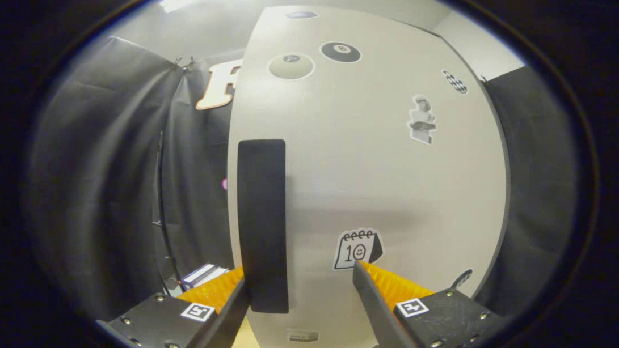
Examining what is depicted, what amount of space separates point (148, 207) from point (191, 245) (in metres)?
0.283

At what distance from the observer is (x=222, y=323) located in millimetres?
52

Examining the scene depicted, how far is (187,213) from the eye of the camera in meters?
0.647

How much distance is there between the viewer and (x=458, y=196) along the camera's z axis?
15.6cm

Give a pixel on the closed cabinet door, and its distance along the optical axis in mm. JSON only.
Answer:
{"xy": [392, 168], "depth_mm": 150}

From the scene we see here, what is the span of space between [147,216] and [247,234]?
0.843 meters

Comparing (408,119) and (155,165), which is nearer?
(408,119)

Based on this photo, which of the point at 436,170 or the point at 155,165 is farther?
the point at 155,165

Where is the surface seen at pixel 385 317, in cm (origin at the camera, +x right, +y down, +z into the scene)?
(3.9, 7.9, 5.8)

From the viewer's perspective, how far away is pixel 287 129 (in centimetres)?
14.2

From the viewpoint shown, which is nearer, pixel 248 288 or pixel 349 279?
pixel 248 288

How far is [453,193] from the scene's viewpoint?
15.5 cm

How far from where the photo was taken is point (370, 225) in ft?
0.469

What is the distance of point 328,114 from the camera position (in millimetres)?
148

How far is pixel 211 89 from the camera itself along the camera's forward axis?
2.257ft

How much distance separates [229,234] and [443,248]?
0.702m

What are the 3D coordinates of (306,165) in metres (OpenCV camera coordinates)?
(-0.002, -0.008, 0.142)

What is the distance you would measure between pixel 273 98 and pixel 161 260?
3.194 feet
